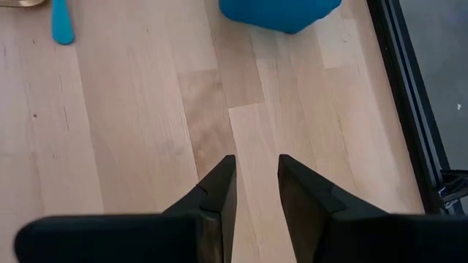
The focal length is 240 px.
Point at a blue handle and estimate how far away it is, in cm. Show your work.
Location: (62, 28)
Opposite edges: (52, 22), (71, 22)
Span in pixels = 71 - 52 = 19 px
Actual span ≈ 1.7 cm
Depth = focal length · actual span / span in pixels = 240 · 1.7 / 19 = 21.5 cm
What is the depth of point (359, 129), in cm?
30.9
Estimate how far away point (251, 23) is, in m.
0.284
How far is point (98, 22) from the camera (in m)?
0.244
